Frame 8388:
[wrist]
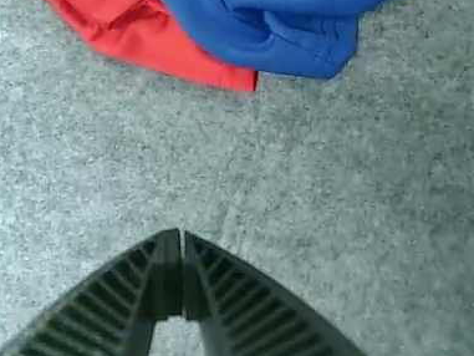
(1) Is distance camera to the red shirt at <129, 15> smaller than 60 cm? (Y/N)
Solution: Y
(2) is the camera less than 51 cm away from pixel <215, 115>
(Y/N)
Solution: Y
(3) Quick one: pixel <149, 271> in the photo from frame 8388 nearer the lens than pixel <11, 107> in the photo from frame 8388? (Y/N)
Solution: Y
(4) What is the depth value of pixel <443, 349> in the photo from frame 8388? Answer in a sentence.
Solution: Pixel <443, 349> in the photo from frame 8388 sits 28 cm from the camera.
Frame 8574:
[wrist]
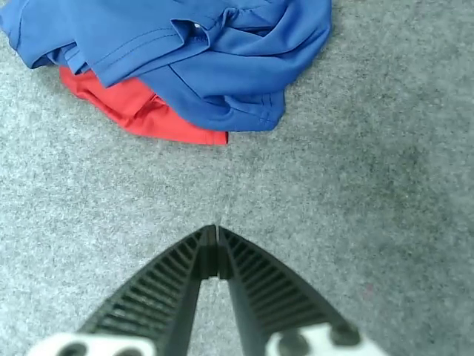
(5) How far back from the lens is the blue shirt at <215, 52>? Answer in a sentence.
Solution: From where the picture was taken, the blue shirt at <215, 52> is about 23 cm away.
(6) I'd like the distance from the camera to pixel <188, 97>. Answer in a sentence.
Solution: The estimated depth of pixel <188, 97> from the camera is 24 cm.
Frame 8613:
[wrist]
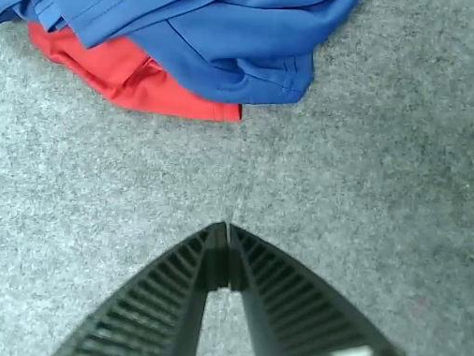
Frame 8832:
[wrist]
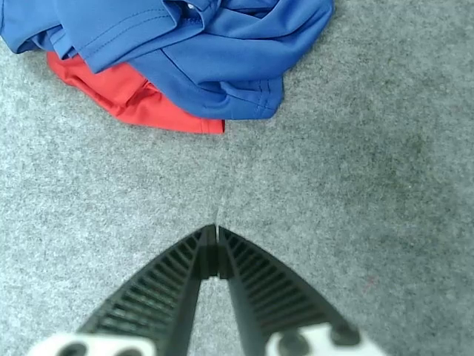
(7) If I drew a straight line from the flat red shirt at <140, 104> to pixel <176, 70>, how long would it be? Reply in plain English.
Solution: Straight-line distance, the flat red shirt at <140, 104> to pixel <176, 70>: 6 cm.
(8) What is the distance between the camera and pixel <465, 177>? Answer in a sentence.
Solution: From the lens, pixel <465, 177> is about 25 cm away.
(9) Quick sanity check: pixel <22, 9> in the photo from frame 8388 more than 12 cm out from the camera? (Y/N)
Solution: Y
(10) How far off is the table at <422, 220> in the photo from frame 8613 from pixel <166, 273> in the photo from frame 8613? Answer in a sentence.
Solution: The 3D distance between pixel <166, 273> in the photo from frame 8613 and the table at <422, 220> in the photo from frame 8613 comes to 20 cm.
